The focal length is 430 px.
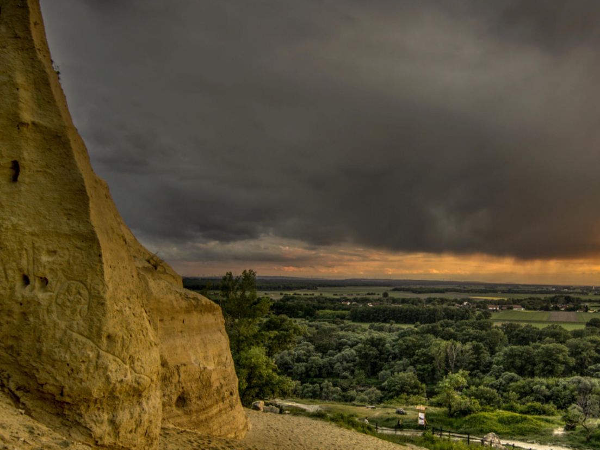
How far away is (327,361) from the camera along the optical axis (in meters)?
68.2

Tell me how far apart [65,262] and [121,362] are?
6.29 ft

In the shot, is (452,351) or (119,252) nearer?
(119,252)

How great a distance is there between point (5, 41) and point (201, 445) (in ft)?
31.2

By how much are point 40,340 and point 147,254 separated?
7359mm

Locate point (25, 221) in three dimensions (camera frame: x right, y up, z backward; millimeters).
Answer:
(-4284, -26, -7900)

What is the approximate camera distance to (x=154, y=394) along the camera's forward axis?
28.4ft

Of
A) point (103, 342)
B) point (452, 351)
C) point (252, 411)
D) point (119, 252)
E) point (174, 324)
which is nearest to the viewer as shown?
point (103, 342)

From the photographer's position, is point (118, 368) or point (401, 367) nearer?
point (118, 368)

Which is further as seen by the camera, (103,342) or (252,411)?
(252,411)

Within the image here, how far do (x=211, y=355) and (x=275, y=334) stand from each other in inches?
757

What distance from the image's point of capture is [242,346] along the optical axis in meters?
30.9

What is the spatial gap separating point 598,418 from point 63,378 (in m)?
43.0

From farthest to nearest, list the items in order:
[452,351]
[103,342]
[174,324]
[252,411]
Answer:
[452,351] > [252,411] > [174,324] > [103,342]

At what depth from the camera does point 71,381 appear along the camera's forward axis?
23.9 feet

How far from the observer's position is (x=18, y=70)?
8798mm

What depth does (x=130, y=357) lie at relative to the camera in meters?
8.17

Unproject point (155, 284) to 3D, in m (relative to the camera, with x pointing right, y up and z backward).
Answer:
(-3.96, -1.84, -13.26)

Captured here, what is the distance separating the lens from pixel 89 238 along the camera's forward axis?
8.23 metres

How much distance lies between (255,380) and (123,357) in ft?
74.2

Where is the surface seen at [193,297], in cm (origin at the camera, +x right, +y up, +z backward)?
(-321, -244, -1440)

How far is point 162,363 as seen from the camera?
1281 cm

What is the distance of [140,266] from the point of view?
13438 millimetres
